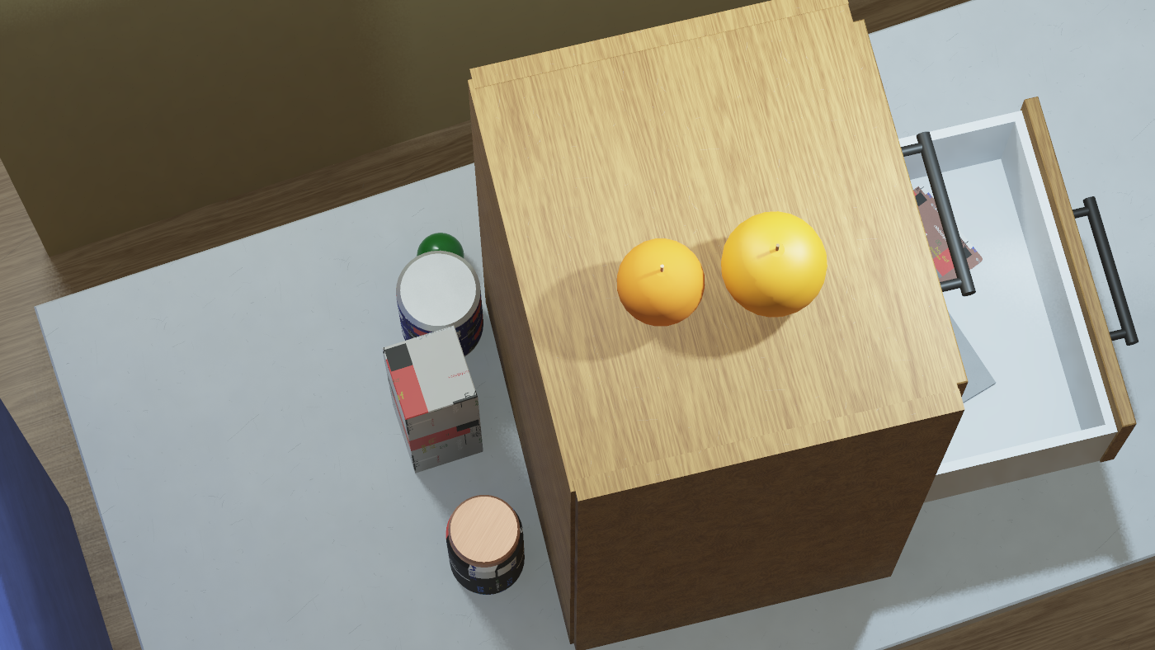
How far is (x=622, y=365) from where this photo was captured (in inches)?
95.03

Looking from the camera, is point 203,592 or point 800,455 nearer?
point 800,455

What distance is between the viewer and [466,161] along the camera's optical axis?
383.8cm

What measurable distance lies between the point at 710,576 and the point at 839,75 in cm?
49.0

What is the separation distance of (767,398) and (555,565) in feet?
1.660

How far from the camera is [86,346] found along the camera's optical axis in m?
3.012

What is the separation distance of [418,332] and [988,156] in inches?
20.41

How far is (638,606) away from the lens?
2808 mm

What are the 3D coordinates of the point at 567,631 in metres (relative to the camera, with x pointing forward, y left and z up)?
(2.934, 0.009, -0.269)

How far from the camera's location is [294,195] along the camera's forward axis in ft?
12.551

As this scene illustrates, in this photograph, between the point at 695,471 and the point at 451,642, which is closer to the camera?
the point at 695,471

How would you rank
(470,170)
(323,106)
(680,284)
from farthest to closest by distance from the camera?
1. (323,106)
2. (470,170)
3. (680,284)

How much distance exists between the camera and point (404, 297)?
9.550ft

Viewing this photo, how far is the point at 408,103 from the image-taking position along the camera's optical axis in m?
3.734

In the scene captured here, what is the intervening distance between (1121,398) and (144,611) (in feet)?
2.874

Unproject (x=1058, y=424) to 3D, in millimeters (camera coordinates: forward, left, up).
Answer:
(2831, -407, -84)

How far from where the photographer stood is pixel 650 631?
2.926 meters
